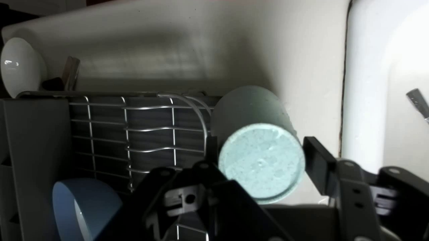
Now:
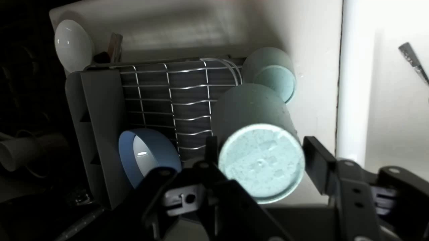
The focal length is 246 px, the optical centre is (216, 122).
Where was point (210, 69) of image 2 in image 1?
[178, 108]
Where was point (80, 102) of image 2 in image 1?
[4, 140]
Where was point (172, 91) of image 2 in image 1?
[129, 133]
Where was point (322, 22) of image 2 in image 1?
[320, 59]
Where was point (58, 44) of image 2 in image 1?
[5, 65]
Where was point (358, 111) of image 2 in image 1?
hidden
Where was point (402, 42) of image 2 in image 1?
[411, 88]
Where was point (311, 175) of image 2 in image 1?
on the gripper
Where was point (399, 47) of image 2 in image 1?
[407, 94]
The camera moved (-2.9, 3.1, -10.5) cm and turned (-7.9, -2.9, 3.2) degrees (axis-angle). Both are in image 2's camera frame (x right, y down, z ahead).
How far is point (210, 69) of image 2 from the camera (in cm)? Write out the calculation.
In image 1: (178, 108)
Lens distortion: small
Corrected for the turn = (178, 108) rotated by (7.9, 2.9, -3.2) degrees = (188, 76)
Shift in x = 188 − 210 = -22 px
Pixels from centre = 188 − 216 = -28 px
Depth = (focal length × move right − pixels from centre × move ahead) / shift = (246 × (-2.9) − (-28) × (-10.5)) / (-22) = (-713.4 − 294) / (-22) = -1007.4 / (-22) = 45.8 cm
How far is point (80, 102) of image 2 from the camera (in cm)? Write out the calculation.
In image 1: (4, 140)
Lens distortion: small
Corrected for the turn = (4, 140) rotated by (7.9, 2.9, -3.2) degrees = (26, 117)
Shift in x = 26 − 80 = -54 px
Pixels from centre = 26 − 216 = -190 px
Depth = (focal length × move right − pixels from centre × move ahead) / shift = (246 × (-2.9) − (-190) × (-10.5)) / (-54) = (-713.4 − 1995) / (-54) = -2708.4 / (-54) = 50.2 cm
